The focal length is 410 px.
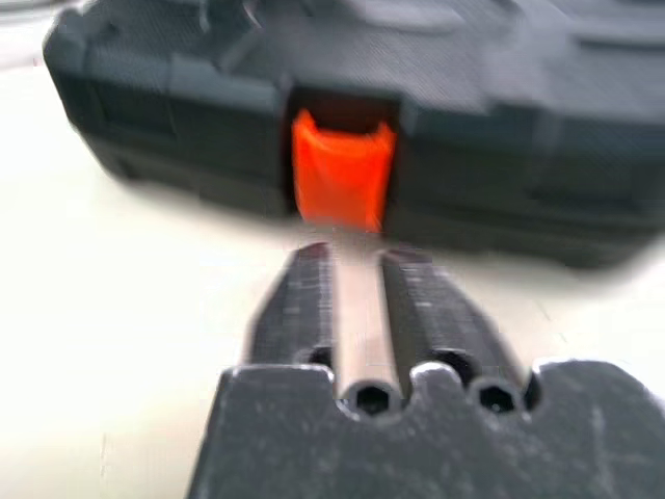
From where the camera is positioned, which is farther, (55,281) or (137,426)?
(55,281)

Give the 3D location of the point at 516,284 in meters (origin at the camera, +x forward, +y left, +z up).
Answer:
(0.146, -0.066, -0.014)

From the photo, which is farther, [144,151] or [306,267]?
[144,151]

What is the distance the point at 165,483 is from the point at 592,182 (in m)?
0.145

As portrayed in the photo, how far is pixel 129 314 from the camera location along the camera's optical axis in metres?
0.136

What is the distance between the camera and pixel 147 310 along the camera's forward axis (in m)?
0.137

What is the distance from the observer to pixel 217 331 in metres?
0.133

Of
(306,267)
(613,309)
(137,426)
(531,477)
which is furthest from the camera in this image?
(613,309)

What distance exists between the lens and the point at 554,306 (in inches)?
5.54

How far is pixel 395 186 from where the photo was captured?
13.3cm

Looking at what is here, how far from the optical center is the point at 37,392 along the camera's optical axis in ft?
0.389

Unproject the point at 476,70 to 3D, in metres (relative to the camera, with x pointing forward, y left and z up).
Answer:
(0.130, -0.046, 0.055)

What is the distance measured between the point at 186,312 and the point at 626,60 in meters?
0.168

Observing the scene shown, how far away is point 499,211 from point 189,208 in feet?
0.386

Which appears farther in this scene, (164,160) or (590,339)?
(164,160)

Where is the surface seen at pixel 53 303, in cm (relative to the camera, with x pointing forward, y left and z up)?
(13.8, 9.5, -2.0)

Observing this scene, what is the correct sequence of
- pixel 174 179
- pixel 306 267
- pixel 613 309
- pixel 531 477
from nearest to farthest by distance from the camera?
pixel 531 477, pixel 306 267, pixel 613 309, pixel 174 179

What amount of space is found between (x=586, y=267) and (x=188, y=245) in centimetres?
14.5

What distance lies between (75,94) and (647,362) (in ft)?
0.696

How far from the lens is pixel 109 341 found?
130mm

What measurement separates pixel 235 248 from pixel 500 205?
9.4cm

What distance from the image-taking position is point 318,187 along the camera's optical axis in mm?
133

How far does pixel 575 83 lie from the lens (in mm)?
126
